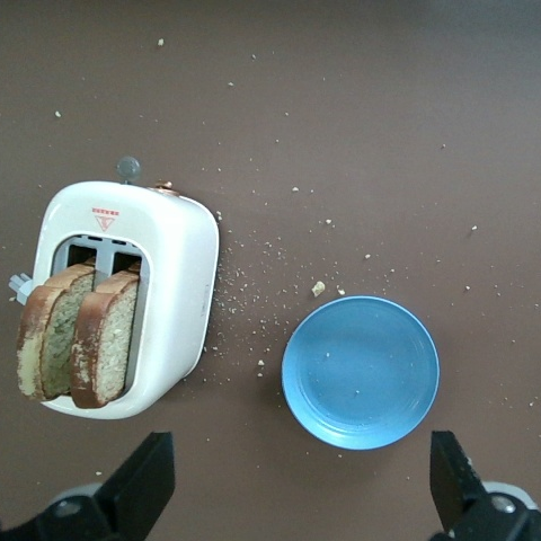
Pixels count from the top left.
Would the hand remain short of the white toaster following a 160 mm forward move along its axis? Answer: Yes
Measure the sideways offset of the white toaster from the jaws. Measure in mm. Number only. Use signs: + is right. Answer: -179
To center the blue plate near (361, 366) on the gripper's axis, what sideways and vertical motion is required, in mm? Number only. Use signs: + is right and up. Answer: [49, -91]
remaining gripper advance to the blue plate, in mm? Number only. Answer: 393
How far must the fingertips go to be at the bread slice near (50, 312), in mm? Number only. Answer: 267
